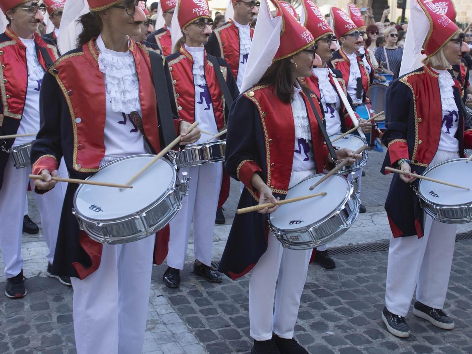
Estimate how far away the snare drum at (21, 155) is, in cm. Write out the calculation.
Edge pixels: (20, 144), (20, 168)
Physical size ≈ 17.5 cm
Size in pixels = 168 - 144 = 24 px
Focal length ≈ 580 px
Depth = focal length · physical size / size in pixels = 580 · 17.5 / 24 = 422.9 cm
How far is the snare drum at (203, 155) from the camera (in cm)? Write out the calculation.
Edge pixels: (174, 158), (225, 150)
Physical size ≈ 40.5 cm
Size in pixels = √((225 - 174)² + (158 - 150)²) = 52 px
Depth = focal length · physical size / size in pixels = 580 · 40.5 / 52 = 451.7 cm
